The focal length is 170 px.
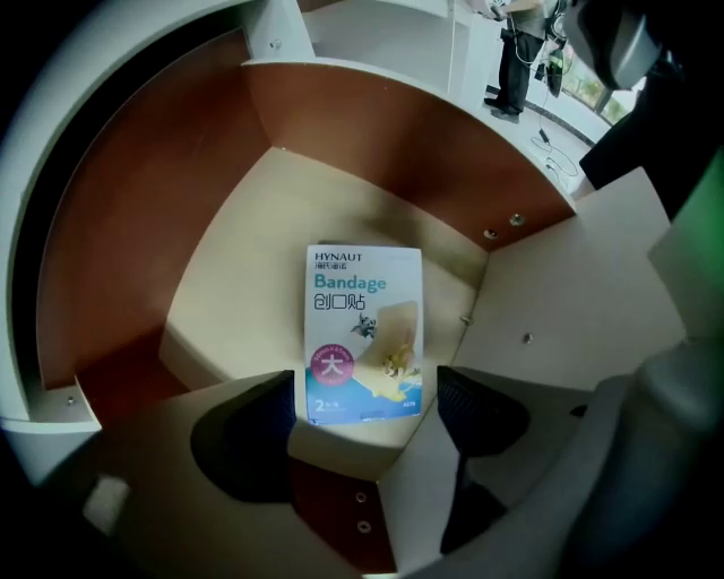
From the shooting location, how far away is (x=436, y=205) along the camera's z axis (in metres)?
0.15

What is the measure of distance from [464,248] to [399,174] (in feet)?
0.33

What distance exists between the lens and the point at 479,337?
0.448ft

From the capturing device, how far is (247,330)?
12.8cm

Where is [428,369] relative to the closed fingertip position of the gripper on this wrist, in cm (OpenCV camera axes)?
(5.0, 2.4, 3.7)

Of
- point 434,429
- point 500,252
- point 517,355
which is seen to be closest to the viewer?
point 517,355

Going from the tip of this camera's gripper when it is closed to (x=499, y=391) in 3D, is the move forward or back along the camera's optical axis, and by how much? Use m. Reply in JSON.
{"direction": "back", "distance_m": 0.069}

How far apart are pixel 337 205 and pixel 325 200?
1.3 cm

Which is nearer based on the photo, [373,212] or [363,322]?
[363,322]

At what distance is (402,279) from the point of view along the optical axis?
0.367 ft

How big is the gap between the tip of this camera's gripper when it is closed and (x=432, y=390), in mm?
82

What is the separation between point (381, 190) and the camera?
0.518 ft

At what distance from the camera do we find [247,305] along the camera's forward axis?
0.13m

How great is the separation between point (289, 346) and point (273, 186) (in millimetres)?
155

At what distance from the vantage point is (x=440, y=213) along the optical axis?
6.09 inches

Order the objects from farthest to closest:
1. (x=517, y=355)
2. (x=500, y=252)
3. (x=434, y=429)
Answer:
(x=500, y=252), (x=434, y=429), (x=517, y=355)

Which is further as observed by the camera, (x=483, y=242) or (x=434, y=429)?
(x=483, y=242)

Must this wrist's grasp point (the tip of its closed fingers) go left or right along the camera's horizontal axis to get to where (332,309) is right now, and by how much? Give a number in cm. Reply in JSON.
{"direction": "left", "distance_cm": 3.0}

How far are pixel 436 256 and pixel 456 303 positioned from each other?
0.05 m

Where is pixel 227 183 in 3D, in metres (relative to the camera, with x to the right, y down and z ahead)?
(-0.137, -0.103, 0.126)

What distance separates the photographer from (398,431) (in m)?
0.14

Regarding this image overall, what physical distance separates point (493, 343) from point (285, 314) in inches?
6.87

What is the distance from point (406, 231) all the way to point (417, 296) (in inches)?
2.96

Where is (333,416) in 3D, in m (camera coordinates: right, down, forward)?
(-0.021, 0.082, 0.093)

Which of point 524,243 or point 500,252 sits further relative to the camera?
point 500,252

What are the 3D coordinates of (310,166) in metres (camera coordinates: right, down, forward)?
(-0.058, -0.125, 0.151)

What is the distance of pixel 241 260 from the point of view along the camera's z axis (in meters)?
0.13
